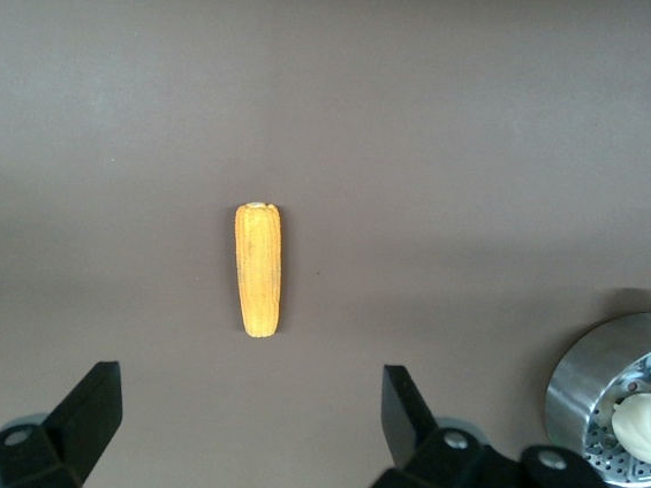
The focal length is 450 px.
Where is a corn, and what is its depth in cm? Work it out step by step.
Location: (257, 218)
Opposite edges: (258, 203), (258, 336)
Size in the image = 336 - 203 = 133 px
Actual size ≈ 15.6 cm
Distance from the camera = focal length · actual size / size in the image = 450 · 15.6 / 133 = 52.8 cm
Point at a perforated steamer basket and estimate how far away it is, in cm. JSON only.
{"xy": [606, 367], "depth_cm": 47.7}
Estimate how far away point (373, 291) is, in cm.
53.9
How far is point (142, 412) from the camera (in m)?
0.572
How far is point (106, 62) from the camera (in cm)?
51.4
